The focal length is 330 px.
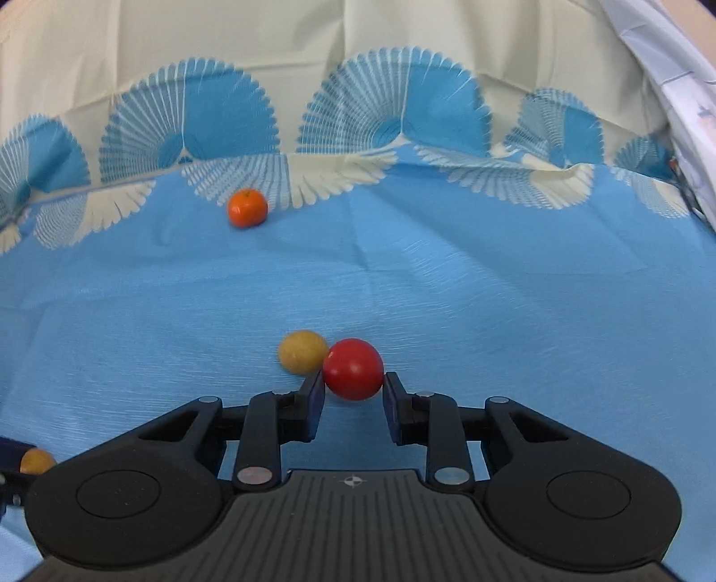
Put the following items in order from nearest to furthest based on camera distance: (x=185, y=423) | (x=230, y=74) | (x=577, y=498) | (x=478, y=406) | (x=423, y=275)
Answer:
(x=577, y=498) < (x=185, y=423) < (x=478, y=406) < (x=423, y=275) < (x=230, y=74)

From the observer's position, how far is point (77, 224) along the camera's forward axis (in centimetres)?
31.7

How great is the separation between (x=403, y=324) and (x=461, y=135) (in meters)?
0.318

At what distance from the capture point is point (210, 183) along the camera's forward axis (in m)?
0.345

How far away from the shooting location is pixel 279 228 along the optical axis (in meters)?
0.287

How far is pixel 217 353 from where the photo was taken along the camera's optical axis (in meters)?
0.194

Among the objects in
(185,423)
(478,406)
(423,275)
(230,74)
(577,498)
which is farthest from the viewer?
(230,74)

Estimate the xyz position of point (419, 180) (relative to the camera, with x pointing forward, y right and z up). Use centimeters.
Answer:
(34.7, 7.1, 13.2)

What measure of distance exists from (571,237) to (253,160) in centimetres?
36.4

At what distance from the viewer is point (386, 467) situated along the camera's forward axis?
0.142 meters

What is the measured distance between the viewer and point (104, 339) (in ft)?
0.650

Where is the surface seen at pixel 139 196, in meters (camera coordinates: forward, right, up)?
(0.344, -0.270, 0.130)

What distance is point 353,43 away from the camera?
1.100 ft

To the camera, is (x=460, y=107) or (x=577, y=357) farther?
(x=460, y=107)

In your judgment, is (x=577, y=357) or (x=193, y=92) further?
(x=193, y=92)

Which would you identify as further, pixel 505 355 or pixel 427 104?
pixel 427 104

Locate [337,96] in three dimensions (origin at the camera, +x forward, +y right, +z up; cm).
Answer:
(37.0, -2.2, 25.8)

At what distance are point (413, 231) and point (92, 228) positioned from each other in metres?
0.370

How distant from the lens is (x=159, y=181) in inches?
13.98

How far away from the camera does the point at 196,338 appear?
20.2 cm

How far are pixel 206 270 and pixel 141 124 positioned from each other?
0.284 m

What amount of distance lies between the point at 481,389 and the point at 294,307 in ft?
0.416

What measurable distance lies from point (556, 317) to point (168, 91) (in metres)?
0.491
